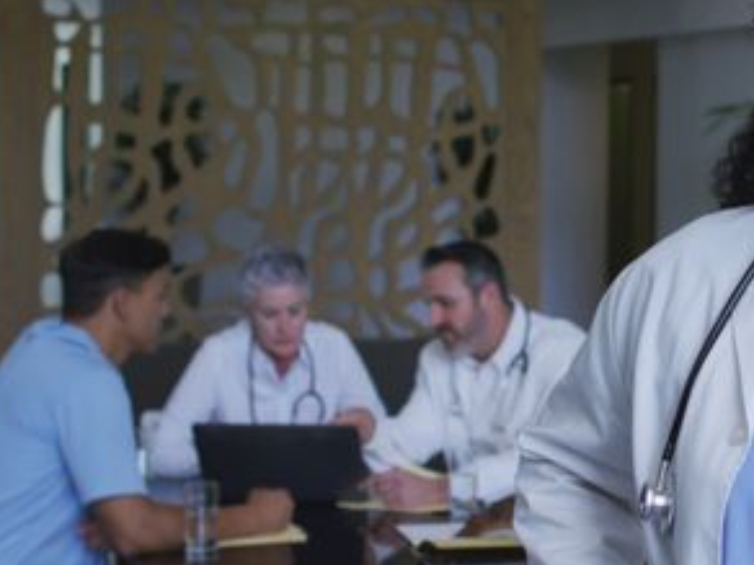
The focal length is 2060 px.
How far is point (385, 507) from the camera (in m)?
4.547
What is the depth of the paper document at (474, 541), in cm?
387.5
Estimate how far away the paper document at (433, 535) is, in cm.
424.2
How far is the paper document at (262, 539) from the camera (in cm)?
411.3
